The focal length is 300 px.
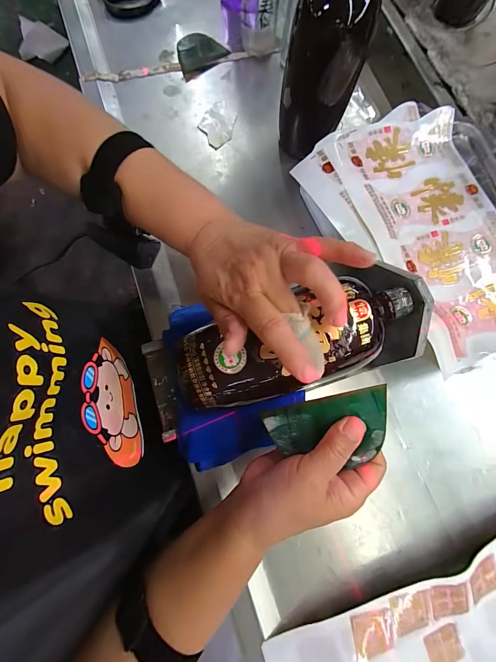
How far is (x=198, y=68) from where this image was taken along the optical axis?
1.522 ft

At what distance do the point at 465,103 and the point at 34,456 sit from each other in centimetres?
64.5

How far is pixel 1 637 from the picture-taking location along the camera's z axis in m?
0.138

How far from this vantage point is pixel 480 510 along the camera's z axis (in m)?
0.334

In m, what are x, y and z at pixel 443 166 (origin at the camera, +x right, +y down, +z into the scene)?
(0.248, -0.208, 0.380)

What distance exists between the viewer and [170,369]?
32.5cm

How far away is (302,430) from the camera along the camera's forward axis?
0.239 m

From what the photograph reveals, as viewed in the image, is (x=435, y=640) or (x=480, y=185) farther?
(x=480, y=185)

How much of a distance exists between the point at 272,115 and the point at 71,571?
0.599 metres

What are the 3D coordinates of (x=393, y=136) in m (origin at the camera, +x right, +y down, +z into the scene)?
(0.182, -0.243, 0.375)

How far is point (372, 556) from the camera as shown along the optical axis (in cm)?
30.4

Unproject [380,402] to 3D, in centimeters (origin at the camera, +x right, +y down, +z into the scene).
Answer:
(10.1, 5.4, 22.9)

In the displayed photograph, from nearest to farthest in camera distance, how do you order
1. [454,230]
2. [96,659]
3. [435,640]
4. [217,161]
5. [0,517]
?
[0,517], [96,659], [435,640], [454,230], [217,161]

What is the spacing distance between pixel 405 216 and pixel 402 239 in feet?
0.129

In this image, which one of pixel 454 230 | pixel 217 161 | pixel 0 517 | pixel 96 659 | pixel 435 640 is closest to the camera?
pixel 0 517

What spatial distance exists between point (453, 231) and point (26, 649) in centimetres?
49.9

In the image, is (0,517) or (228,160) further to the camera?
(228,160)

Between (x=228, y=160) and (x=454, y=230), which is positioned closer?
(x=454, y=230)

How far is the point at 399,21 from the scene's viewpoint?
46.0 cm

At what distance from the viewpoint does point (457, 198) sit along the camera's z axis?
372 millimetres

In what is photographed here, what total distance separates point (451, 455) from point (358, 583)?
0.559ft

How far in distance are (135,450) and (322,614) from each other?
23.6 centimetres

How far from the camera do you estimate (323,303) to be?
0.195 meters
